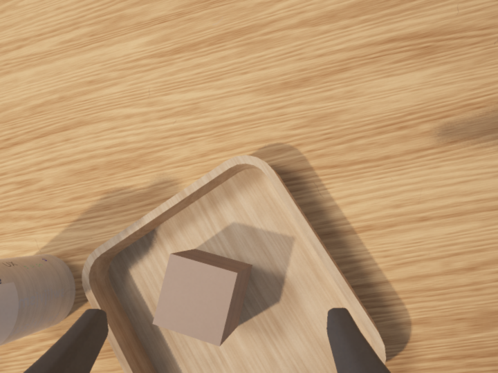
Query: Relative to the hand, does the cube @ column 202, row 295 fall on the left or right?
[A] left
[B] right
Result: [A]
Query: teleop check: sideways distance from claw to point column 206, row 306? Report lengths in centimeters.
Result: left 1.9 cm
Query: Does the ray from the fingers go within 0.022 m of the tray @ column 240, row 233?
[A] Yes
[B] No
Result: [B]
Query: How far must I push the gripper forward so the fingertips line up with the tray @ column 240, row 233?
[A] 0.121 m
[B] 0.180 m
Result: [B]
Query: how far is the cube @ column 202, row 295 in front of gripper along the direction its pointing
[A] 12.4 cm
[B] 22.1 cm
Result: [A]
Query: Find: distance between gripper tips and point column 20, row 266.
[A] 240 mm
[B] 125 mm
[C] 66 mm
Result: [A]
